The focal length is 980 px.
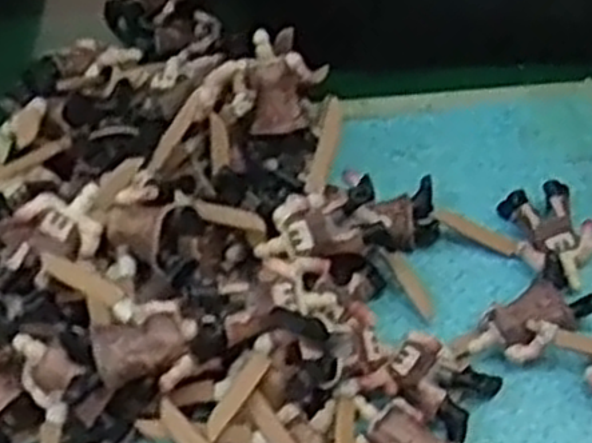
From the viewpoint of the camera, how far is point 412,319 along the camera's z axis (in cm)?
46.6

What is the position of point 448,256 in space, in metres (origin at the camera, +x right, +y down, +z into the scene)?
(0.076, 0.017, 0.483)

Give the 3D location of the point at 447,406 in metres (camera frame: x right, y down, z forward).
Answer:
(0.065, 0.080, 0.416)

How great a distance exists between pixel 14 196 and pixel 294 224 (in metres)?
0.127

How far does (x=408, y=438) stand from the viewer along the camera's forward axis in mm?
403

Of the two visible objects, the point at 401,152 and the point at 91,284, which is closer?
the point at 91,284

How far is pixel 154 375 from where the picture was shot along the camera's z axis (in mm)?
415

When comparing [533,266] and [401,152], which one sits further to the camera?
[401,152]

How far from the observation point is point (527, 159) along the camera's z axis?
0.519 metres

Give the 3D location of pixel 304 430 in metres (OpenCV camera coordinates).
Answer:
(0.003, 0.087, 0.407)

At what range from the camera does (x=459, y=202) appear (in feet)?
1.666

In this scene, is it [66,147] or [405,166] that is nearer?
[66,147]

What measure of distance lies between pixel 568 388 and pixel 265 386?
5.36 inches

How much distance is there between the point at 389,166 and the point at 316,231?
9.8 cm

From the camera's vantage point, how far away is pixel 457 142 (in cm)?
53.5

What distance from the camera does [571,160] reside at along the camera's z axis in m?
0.513

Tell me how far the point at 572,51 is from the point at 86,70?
265 millimetres

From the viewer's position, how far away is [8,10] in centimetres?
80.3

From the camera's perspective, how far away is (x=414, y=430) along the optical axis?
1.330 ft

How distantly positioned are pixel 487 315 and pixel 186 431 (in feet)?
0.471

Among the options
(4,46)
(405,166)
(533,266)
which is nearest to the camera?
(533,266)

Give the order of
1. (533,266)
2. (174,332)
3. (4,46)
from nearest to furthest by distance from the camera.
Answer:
(174,332), (533,266), (4,46)
